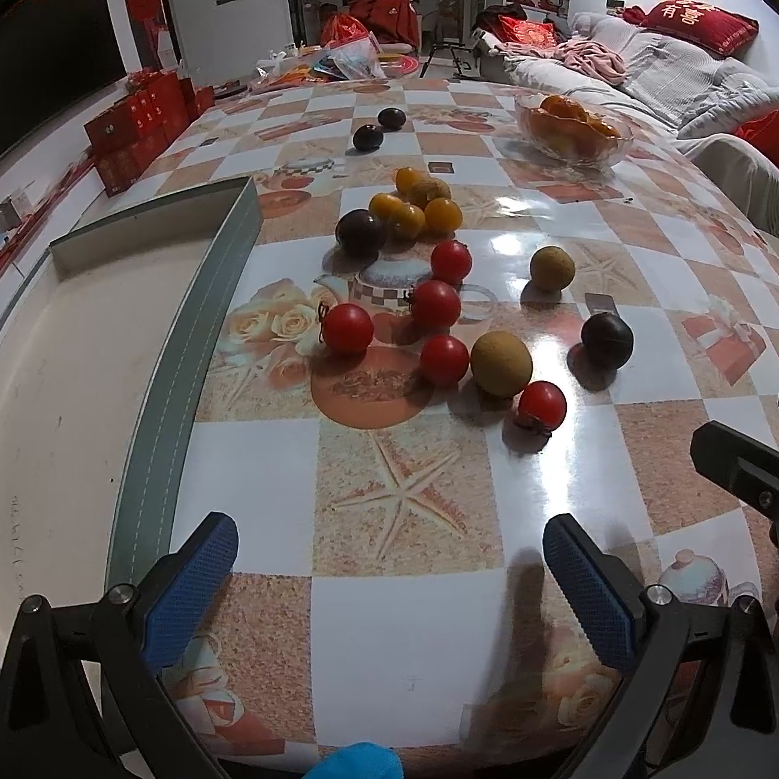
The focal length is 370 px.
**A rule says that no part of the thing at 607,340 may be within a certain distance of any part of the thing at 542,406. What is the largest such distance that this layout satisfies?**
35mm.

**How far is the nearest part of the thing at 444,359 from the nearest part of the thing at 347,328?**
24mm.

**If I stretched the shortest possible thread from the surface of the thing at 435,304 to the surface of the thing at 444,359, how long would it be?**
14mm.

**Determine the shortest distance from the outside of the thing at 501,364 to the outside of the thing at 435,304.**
21mm.

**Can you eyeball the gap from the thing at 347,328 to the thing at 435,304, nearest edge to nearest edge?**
18mm.

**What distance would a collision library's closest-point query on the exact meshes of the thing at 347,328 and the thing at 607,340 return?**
97mm.

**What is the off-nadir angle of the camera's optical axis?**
33 deg.

